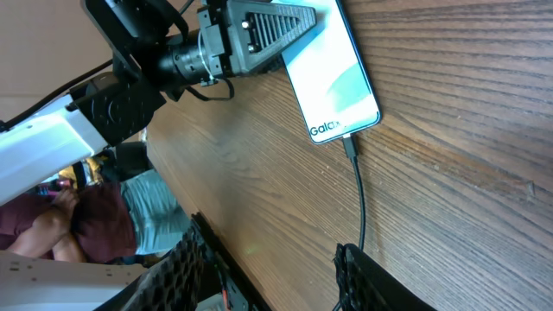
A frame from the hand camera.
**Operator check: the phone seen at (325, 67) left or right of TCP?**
Right.

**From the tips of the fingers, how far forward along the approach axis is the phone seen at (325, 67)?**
Around 0.213m.

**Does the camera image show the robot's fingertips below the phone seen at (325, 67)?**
Yes.

